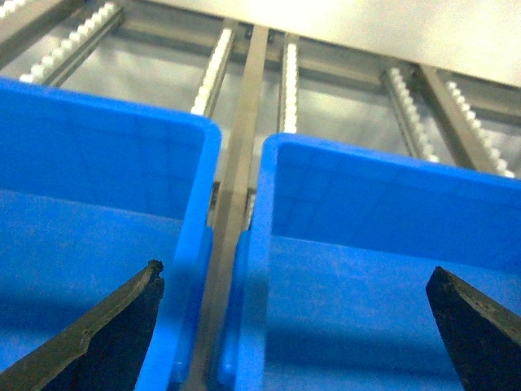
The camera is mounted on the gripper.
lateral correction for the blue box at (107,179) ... left
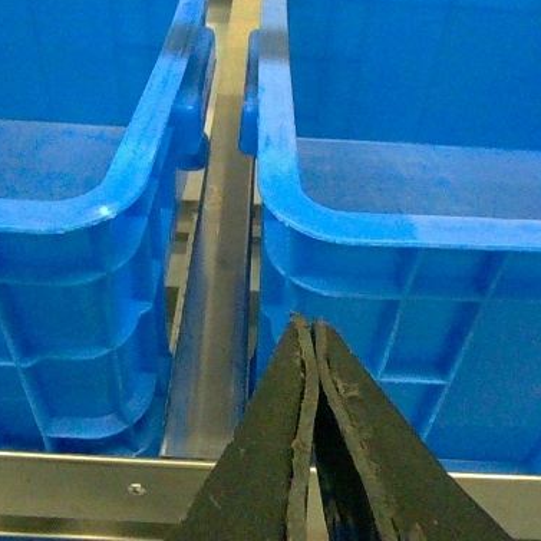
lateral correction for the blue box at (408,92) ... right
